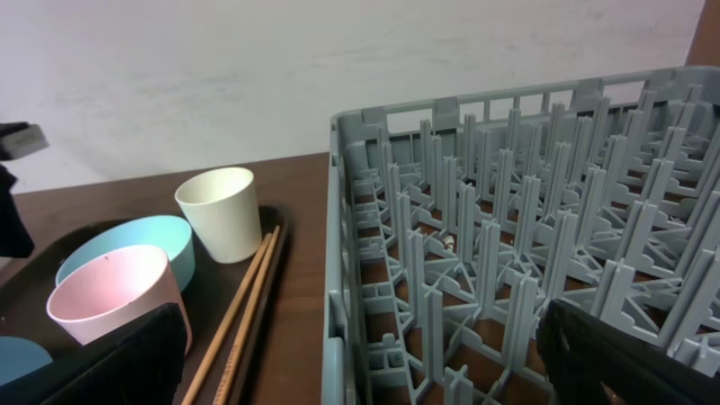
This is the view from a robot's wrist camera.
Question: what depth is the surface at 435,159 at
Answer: ~45.6cm

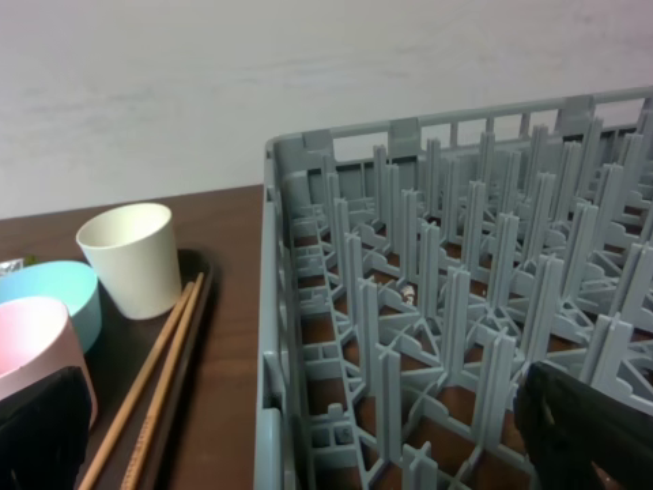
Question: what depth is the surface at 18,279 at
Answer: ~36.7cm

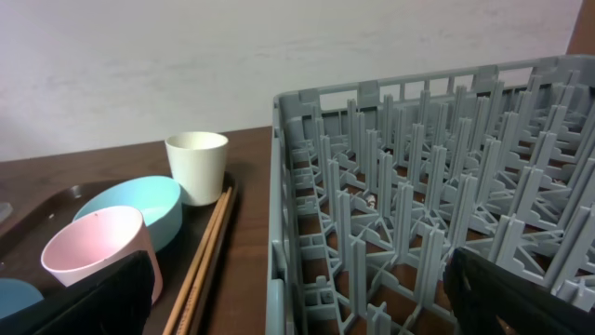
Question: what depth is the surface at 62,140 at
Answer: ~61.8cm

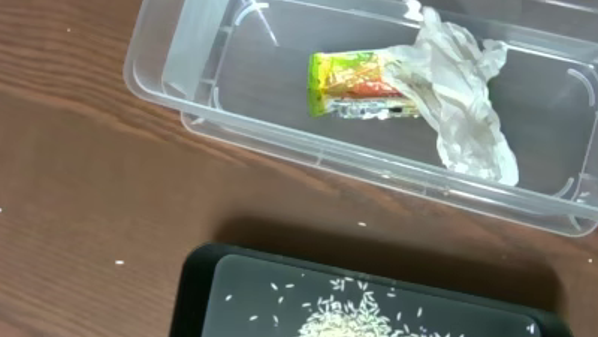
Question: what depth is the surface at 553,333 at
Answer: ~32.6cm

